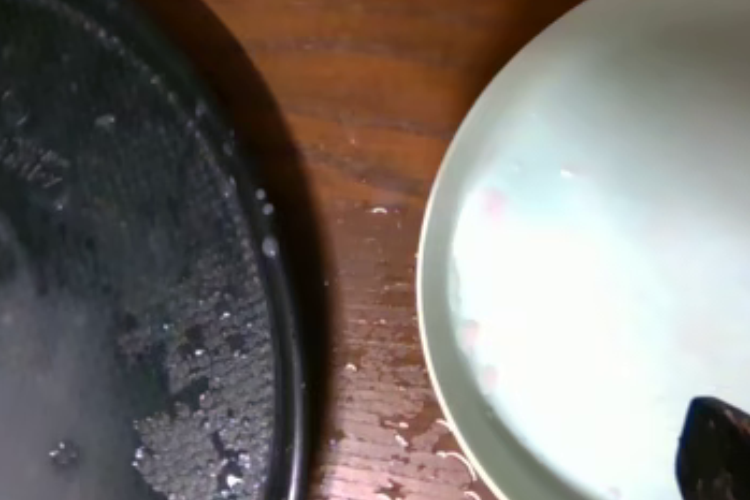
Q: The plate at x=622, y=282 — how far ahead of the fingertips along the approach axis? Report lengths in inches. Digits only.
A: 4.6
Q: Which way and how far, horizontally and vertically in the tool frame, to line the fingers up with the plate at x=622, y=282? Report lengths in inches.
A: 3.7 right, 1.5 down
